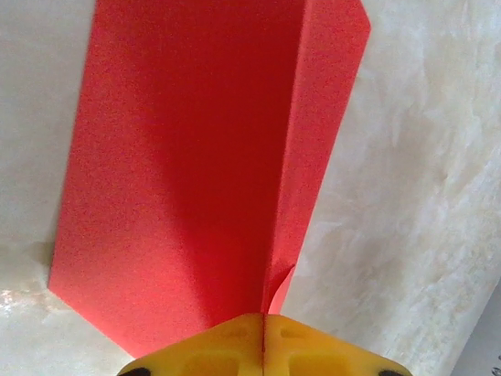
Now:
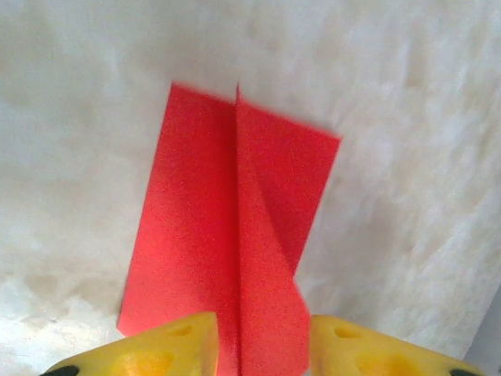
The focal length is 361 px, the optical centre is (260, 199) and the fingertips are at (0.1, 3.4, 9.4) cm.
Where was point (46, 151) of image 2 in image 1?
out of view
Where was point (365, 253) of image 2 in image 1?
[391, 186]
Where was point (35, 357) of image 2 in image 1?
out of view
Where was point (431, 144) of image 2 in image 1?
[474, 32]
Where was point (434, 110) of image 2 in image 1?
out of view
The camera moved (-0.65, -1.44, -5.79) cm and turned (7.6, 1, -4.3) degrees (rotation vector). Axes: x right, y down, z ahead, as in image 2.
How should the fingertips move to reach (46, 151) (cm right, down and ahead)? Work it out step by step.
Same point in image 1: out of view, so can't triangulate
Estimated depth: about 10.9 cm
Right of the camera = (x - centre x) * depth / focal length = (46 - 260) * 10.9 / 361 = -6.5 cm
Down from the camera = (y - centre y) * depth / focal length = (151 - 199) * 10.9 / 361 = -1.4 cm
Offset = (right, down, depth) - fingertips = (-6.5, -1.4, 10.9) - (0.1, 3.4, 9.4) = (-6.6, -4.8, 1.5) cm
If I closed now, would that point be between the fingertips? no
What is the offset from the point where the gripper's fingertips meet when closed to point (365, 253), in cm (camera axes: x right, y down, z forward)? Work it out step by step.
Same point in image 1: (391, 186)
Lens distortion: small
With the camera's turn undone = (391, 186) rotated by (-7.6, -1, 4.3) degrees = (383, 244)
Parallax in x = 383 - 365 = 18 px
Pixels from centre = 383 - 260 = 123 px
Depth = (focal length * move right - pixels from centre * move ahead) / parallax = (361 * (-0.65) - 123 * (-5.79)) / 18 = (-234.65 - (-712.17)) / 18 = 477.52 / 18 = 26.5 cm
Right of the camera = (x - centre x) * depth / focal length = (365 - 260) * 26.5 / 361 = 7.7 cm
Down from the camera = (y - centre y) * depth / focal length = (253 - 199) * 26.5 / 361 = 4.0 cm
Offset = (right, down, depth) - fingertips = (7.7, 4.0, 26.5) - (0.1, 3.4, 9.4) = (7.6, 0.6, 17.1) cm
If I closed now, would that point be between the fingertips? no
